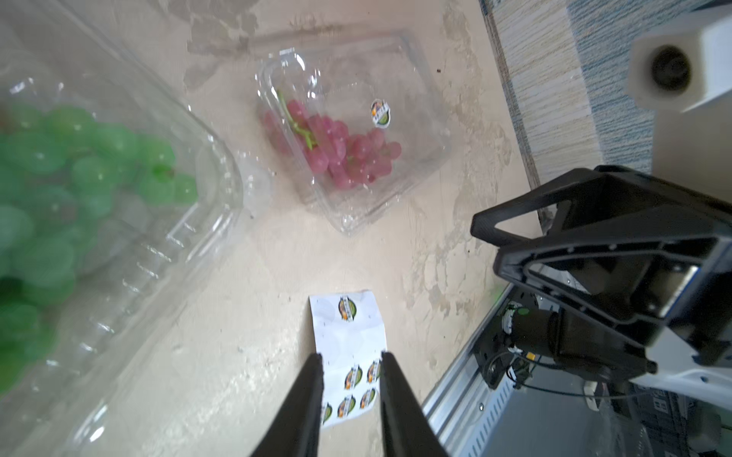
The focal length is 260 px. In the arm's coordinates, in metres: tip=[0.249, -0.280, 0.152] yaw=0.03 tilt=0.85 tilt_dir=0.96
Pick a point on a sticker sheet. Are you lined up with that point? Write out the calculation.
Sticker sheet: at (347, 324)
Spot straight below the gripper: (354, 365)
Error right in the picture ≈ 0.082 m, after correcting for the viewing angle (in raw pixels, the point is left of the landing spot)
Error up in the picture ≈ -0.014 m, after correcting for the viewing angle (in raw pixels, the point is above the landing spot)
Picture right, in the arm's axes = (cos(yaw), sin(yaw)) = (cos(0.03), sin(0.03)) = (1.000, 0.030)
Picture up, in the arm's axes = (-sin(yaw), cos(yaw)) = (-0.030, 1.000)
Move = error right × picture right + error up × picture up = 0.082 × (1.000, 0.030) + (-0.014) × (-0.030, 1.000) = (0.082, -0.012) m
Goal = tip + move = (0.249, -0.280) + (0.082, -0.012) = (0.331, -0.292) m
Distance to move = √(0.082² + (-0.012)²) = 0.083 m
Lined up (within 0.02 m)? 0.083 ≥ 0.02, so no
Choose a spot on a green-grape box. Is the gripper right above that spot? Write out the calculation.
Green-grape box: at (100, 158)
Spot straight below the gripper: (354, 365)
Error right in the picture ≈ -0.094 m
Error up in the picture ≈ 0.086 m
Picture right, in the arm's axes = (cos(yaw), sin(yaw)) = (cos(0.03), sin(0.03)) = (1.000, 0.030)
Picture up, in the arm's axes = (-sin(yaw), cos(yaw)) = (-0.030, 1.000)
Move = error right × picture right + error up × picture up = -0.094 × (1.000, 0.030) + 0.086 × (-0.030, 1.000) = (-0.097, 0.083) m
Goal = tip + move = (0.249, -0.280) + (-0.097, 0.083) = (0.152, -0.197) m
Distance to move = √((-0.097)² + 0.083²) = 0.128 m
Lined up (within 0.02 m)? 0.128 ≥ 0.02, so no
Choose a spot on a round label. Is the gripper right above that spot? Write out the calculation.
Round label: at (380, 113)
Spot straight below the gripper: (354, 365)
Error right in the picture ≈ 0.071 m
Error up in the picture ≈ 0.154 m
Picture right, in the arm's axes = (cos(yaw), sin(yaw)) = (cos(0.03), sin(0.03)) = (1.000, 0.030)
Picture up, in the arm's axes = (-sin(yaw), cos(yaw)) = (-0.030, 1.000)
Move = error right × picture right + error up × picture up = 0.071 × (1.000, 0.030) + 0.154 × (-0.030, 1.000) = (0.066, 0.156) m
Goal = tip + move = (0.249, -0.280) + (0.066, 0.156) = (0.315, -0.124) m
Distance to move = √(0.066² + 0.156²) = 0.169 m
Lined up (within 0.02 m)? 0.169 ≥ 0.02, so no
